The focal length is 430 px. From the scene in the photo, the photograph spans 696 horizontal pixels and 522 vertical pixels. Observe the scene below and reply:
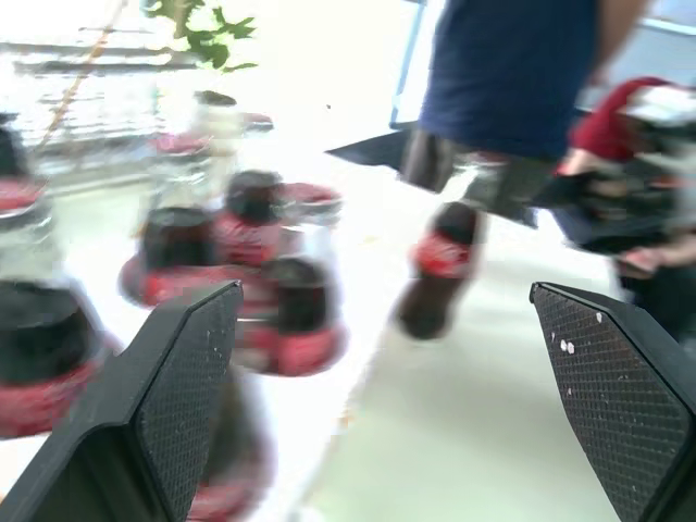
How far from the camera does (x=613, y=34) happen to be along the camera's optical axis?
907mm

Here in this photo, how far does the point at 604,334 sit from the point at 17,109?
566mm

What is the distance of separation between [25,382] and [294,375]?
4.59 inches

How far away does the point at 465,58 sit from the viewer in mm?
918

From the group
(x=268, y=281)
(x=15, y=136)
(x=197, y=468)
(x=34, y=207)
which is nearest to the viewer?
(x=197, y=468)

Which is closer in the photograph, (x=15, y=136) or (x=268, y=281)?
(x=268, y=281)

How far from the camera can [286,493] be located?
177 mm

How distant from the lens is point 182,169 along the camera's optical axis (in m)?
0.22

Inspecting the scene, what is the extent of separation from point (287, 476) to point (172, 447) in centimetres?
13.6

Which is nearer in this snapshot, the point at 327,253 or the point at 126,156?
the point at 327,253

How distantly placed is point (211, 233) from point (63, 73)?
35.3cm

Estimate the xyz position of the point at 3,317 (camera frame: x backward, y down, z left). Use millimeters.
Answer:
(-160, 21, 130)

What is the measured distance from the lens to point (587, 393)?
0.08 m

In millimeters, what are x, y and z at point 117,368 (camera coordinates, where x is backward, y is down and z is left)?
(-63, 16, 34)

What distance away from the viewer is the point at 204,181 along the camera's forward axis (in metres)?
0.23

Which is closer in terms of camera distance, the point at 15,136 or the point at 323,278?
the point at 323,278

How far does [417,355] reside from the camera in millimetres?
390

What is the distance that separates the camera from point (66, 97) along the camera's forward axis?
469 millimetres

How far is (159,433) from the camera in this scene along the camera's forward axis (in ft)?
0.20

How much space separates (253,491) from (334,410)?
0.06 m

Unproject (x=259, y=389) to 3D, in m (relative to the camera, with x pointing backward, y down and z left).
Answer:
(-0.216, 0.064, 0.045)

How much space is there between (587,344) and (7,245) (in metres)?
0.18

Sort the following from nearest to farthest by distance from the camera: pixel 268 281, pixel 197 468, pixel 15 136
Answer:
pixel 197 468, pixel 268 281, pixel 15 136
